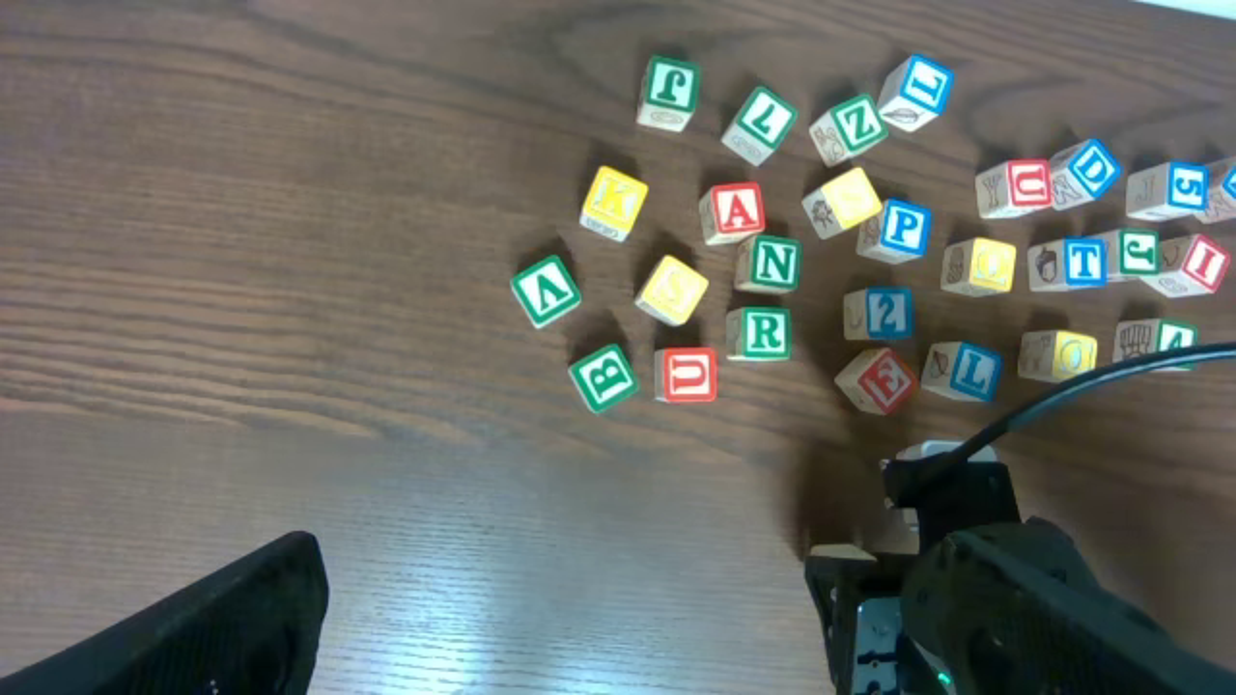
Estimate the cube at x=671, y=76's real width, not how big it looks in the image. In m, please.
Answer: 0.033 meters
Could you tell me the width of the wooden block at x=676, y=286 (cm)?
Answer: 3.1 centimeters
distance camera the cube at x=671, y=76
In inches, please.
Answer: 14.4 inches
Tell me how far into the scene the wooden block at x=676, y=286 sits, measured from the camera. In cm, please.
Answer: 36.2 centimeters
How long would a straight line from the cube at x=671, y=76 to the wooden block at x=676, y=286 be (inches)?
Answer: 4.9 inches
